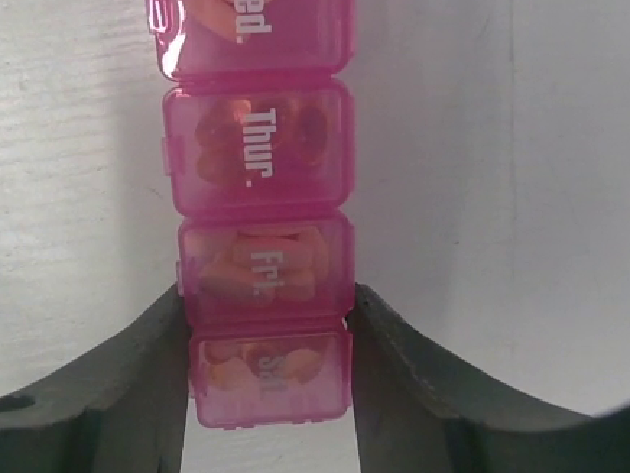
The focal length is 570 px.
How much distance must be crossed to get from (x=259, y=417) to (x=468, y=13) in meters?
0.110

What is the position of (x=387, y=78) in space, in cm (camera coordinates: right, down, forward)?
(1.8, -4.0, 14.2)

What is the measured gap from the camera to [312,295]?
0.128 m

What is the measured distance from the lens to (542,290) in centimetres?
17.5

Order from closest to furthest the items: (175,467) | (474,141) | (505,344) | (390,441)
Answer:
(390,441), (175,467), (474,141), (505,344)

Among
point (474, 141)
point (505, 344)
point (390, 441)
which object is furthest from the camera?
point (505, 344)

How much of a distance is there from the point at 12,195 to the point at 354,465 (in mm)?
138

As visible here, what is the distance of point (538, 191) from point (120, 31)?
11.9 centimetres

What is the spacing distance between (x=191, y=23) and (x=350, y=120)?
0.038m

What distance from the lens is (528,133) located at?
0.154 meters

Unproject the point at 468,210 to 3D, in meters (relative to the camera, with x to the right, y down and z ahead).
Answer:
(0.043, -0.008, 0.160)

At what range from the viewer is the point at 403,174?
0.501 feet

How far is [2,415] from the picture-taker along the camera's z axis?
0.063 m

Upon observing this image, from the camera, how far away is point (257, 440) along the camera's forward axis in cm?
18.2

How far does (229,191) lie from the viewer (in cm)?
11.8

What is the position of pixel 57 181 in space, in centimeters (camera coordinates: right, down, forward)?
(-6.7, -1.4, 13.9)

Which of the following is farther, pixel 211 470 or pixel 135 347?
pixel 211 470

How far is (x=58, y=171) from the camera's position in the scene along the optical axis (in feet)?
0.453

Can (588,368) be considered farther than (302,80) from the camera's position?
Yes

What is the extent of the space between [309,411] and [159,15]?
0.094 m

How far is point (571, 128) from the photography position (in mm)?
155

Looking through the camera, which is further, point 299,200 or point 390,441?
point 299,200

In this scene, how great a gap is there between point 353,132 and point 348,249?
0.087 feet
